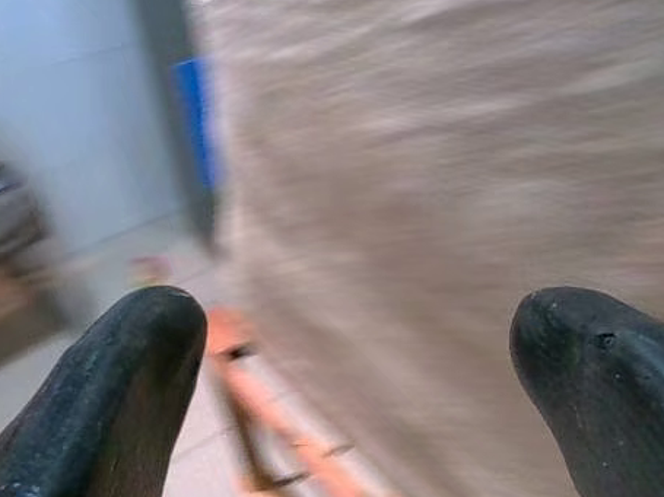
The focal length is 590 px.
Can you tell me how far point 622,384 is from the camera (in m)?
0.073

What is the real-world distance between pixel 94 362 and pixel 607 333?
0.065 meters

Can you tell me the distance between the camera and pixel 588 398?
0.081 m

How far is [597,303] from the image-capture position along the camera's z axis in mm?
87

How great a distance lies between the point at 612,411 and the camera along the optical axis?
0.076m

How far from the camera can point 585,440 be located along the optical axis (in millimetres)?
84

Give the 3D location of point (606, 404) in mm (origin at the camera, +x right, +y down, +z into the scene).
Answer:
(35, 20, 77)

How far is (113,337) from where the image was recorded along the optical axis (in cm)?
7.5

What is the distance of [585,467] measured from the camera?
8.5 centimetres

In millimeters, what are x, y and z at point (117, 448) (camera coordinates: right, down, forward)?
(-24, 22, 64)

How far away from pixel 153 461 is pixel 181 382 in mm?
16

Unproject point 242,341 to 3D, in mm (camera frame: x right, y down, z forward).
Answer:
(-59, 63, 390)

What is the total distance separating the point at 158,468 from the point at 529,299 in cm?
6.5

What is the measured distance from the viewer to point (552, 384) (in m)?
0.093

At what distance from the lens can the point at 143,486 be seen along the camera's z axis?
0.073 m
